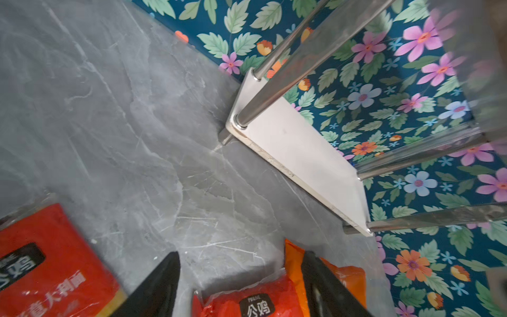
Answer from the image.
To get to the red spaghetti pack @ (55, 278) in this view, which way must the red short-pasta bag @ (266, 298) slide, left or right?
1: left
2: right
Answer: 1
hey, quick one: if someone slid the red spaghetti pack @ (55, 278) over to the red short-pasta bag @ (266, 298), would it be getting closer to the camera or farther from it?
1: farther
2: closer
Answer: 1
